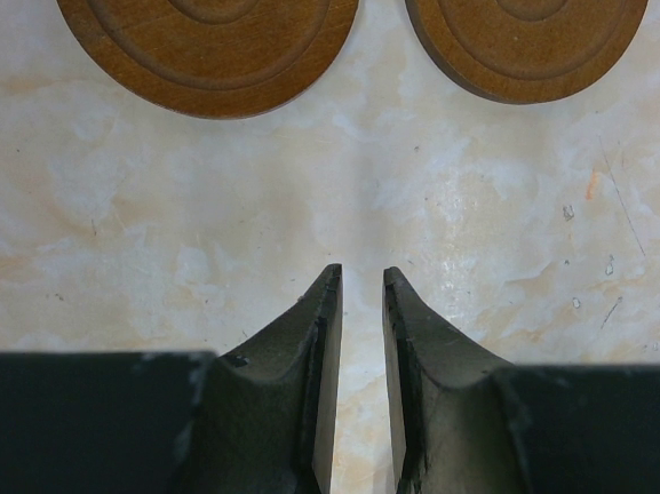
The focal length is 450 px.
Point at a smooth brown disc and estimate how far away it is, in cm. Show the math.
Location: (211, 30)
Edges: (72, 31), (348, 31)
Span in pixels = 348 - 72 = 276 px
Physical span: about 9.9 cm
Depth = focal length * physical span / span in pixels = 450 * 9.9 / 276 = 16.1 cm
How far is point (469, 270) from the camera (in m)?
0.211
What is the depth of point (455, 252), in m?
0.208
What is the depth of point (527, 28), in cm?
18.8
